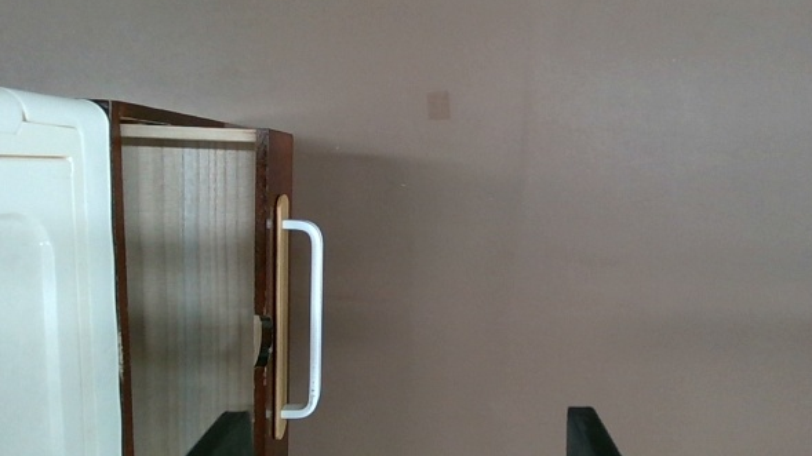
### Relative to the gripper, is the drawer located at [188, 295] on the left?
yes

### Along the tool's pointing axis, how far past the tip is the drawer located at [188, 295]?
approximately 287 mm

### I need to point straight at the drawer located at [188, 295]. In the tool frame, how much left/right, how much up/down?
206 mm to the left and 59 mm down

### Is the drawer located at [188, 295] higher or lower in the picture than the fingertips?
higher

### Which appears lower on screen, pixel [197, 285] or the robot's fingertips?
the robot's fingertips

